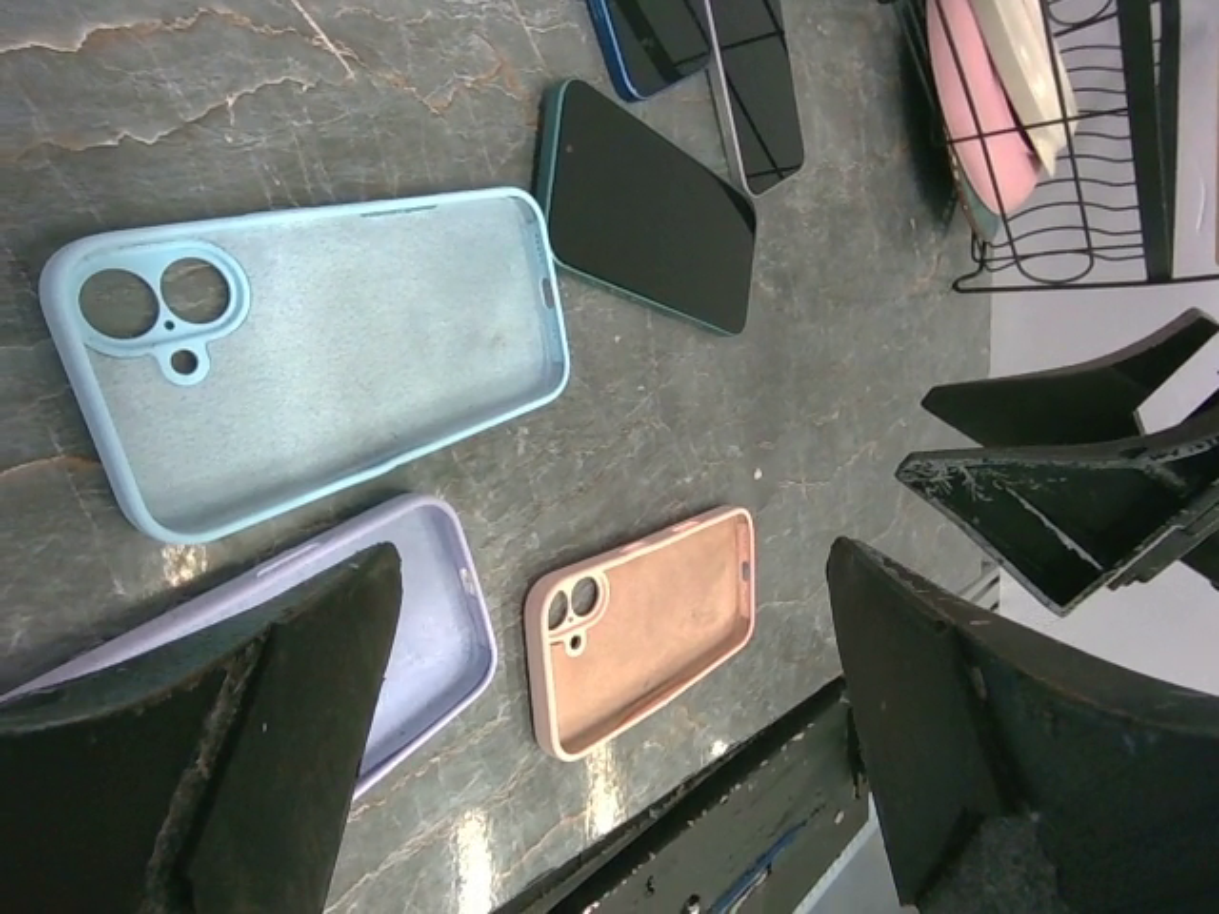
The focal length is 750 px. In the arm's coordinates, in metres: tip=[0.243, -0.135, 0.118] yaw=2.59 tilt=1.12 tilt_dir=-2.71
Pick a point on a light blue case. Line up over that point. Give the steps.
Light blue case: pixel (391, 328)
Spot straight below the gripper: (332, 517)
Error right in the picture ≈ 0.019 m
Error up in the picture ≈ 0.057 m
Picture right, in the arm's axes = (cos(yaw), sin(yaw)) = (cos(2.59), sin(2.59)) = (-0.852, 0.524)
Picture up, in the arm's axes = (-sin(yaw), cos(yaw)) = (-0.524, -0.852)
Move = error right × picture right + error up × picture up = 0.019 × (-0.852, 0.524) + 0.057 × (-0.524, -0.852) = (-0.046, -0.039) m
New position = tip + move = (0.243, -0.135) + (-0.046, -0.039) = (0.197, -0.174) m
Distance to move = √((-0.046)² + (-0.039)²) = 0.060 m
Lined up before the move (within 0.02 m)? 0.060 ≥ 0.02, so no
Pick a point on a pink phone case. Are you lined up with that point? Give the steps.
Pink phone case: pixel (616, 655)
Spot straight below the gripper: (332, 517)
Error right in the picture ≈ 0.128 m
Error up in the picture ≈ -0.071 m
Picture right, in the arm's axes = (cos(yaw), sin(yaw)) = (cos(2.59), sin(2.59)) = (-0.852, 0.524)
Picture up, in the arm's axes = (-sin(yaw), cos(yaw)) = (-0.524, -0.852)
Move = error right × picture right + error up × picture up = 0.128 × (-0.852, 0.524) + (-0.071) × (-0.524, -0.852) = (-0.072, 0.128) m
New position = tip + move = (0.243, -0.135) + (-0.072, 0.128) = (0.171, -0.007) m
Distance to move = √((-0.072)² + 0.128²) = 0.147 m
Lined up (within 0.02 m)? 0.147 ≥ 0.02, so no
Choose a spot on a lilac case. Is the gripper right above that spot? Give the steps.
Lilac case: pixel (442, 657)
Spot straight below the gripper: (332, 517)
Error right in the picture ≈ 0.038 m
Error up in the picture ≈ -0.051 m
Picture right, in the arm's axes = (cos(yaw), sin(yaw)) = (cos(2.59), sin(2.59)) = (-0.852, 0.524)
Picture up, in the arm's axes = (-sin(yaw), cos(yaw)) = (-0.524, -0.852)
Move = error right × picture right + error up × picture up = 0.038 × (-0.852, 0.524) + (-0.051) × (-0.524, -0.852) = (-0.006, 0.063) m
New position = tip + move = (0.243, -0.135) + (-0.006, 0.063) = (0.237, -0.072) m
Distance to move = √((-0.006)² + 0.063²) = 0.063 m
Lined up (within 0.02 m)? 0.063 ≥ 0.02, so no
